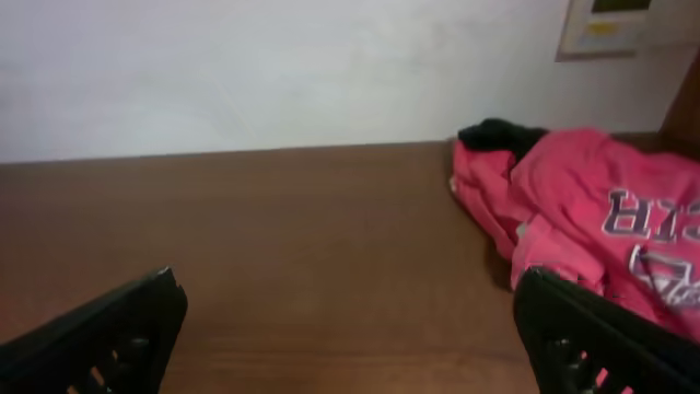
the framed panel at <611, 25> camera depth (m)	0.538
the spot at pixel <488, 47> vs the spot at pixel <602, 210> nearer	spot at pixel <602, 210>
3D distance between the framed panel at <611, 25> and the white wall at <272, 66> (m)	0.528
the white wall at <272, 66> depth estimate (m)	0.567
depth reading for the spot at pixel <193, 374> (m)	0.288
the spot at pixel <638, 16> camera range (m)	0.532
